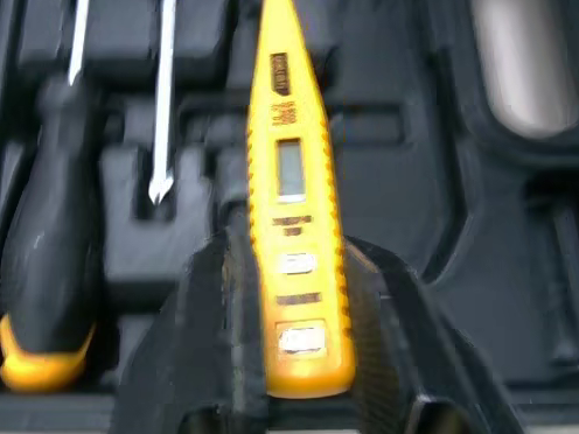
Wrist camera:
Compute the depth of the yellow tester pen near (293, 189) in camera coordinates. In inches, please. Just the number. 4.0
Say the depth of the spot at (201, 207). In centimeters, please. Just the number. 12.0
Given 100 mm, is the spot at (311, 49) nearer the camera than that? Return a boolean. false
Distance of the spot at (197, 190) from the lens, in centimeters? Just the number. 12.2
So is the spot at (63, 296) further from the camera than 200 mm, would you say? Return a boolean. false
